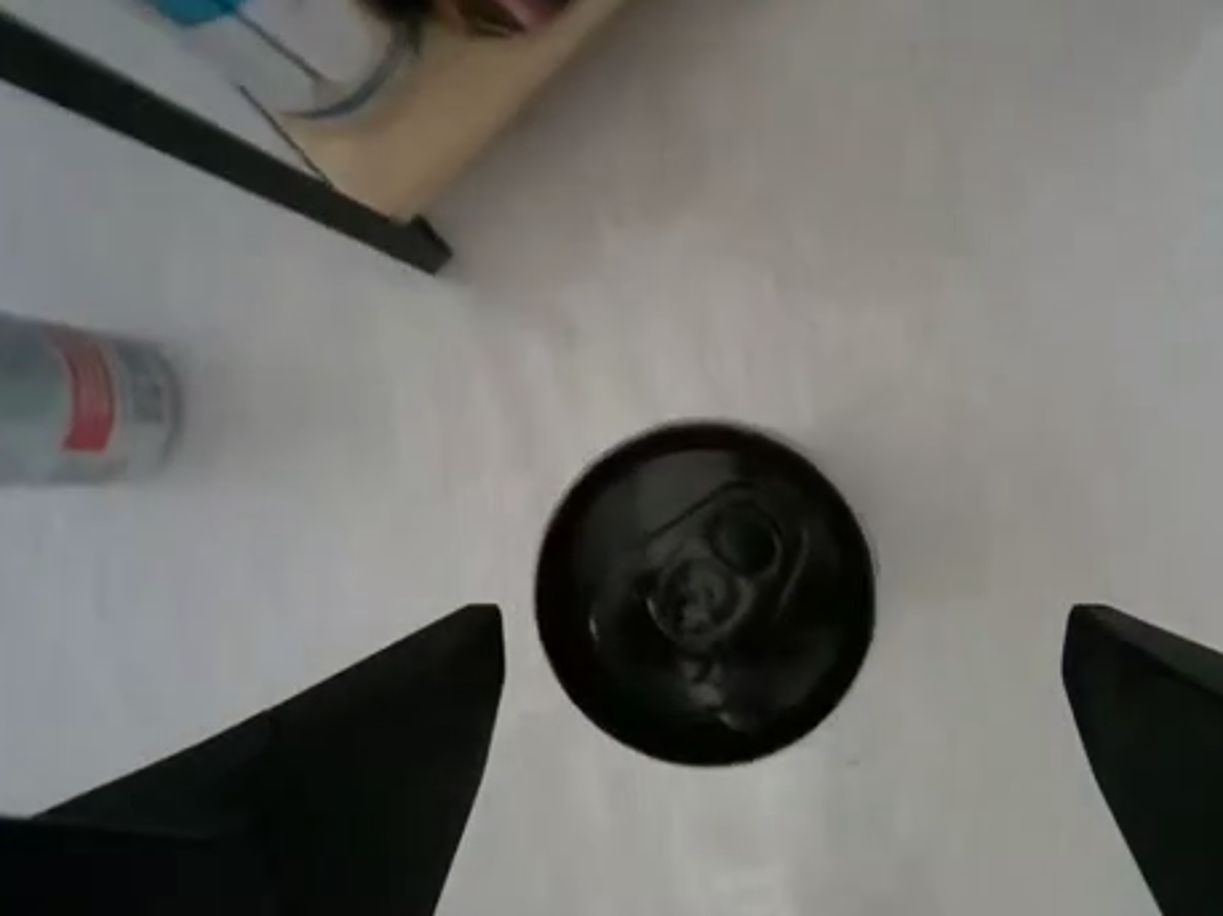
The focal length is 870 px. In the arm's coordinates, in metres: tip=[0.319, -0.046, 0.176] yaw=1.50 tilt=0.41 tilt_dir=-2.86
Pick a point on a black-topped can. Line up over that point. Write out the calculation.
Black-topped can: pixel (703, 591)
Spot straight below the gripper: (784, 620)
Offset right in the picture ≈ -0.012 m
Offset up in the picture ≈ 0.004 m
Picture right, in the arm's axes = (cos(yaw), sin(yaw)) = (cos(1.50), sin(1.50)) = (0.071, 0.997)
Picture up, in the arm's axes = (-sin(yaw), cos(yaw)) = (-0.997, 0.071)
Move = offset right × picture right + offset up × picture up = -0.012 × (0.071, 0.997) + 0.004 × (-0.997, 0.071) = (-0.005, -0.012) m
New position = tip + move = (0.319, -0.046) + (-0.005, -0.012) = (0.314, -0.058) m
Distance to move = √((-0.005)² + (-0.012)²) = 0.013 m
Lined up before the move (within 0.02 m)? 0.013 < 0.02, so yes
